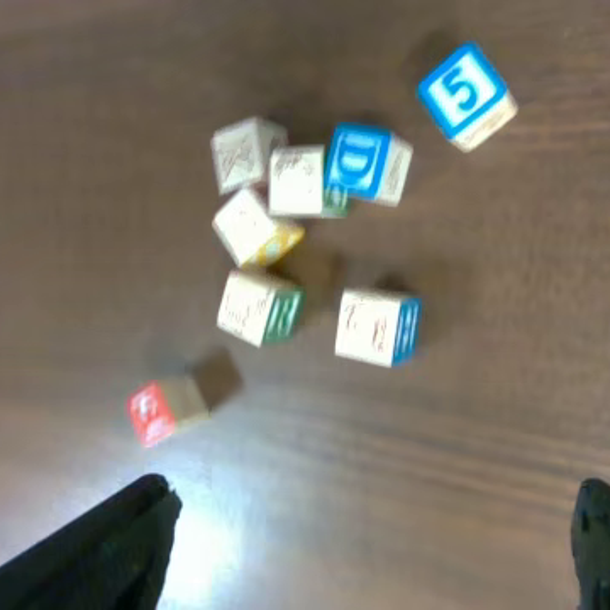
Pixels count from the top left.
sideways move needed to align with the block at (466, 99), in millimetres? 41 millimetres to the right
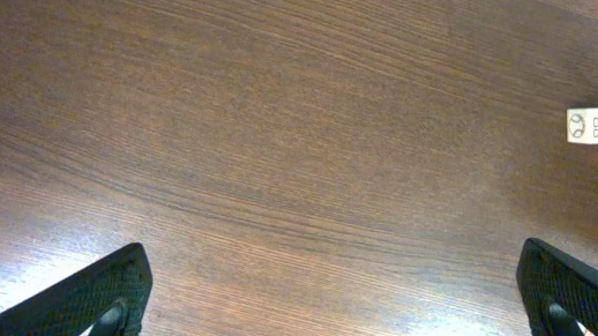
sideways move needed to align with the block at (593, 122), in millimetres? 219 millimetres to the right
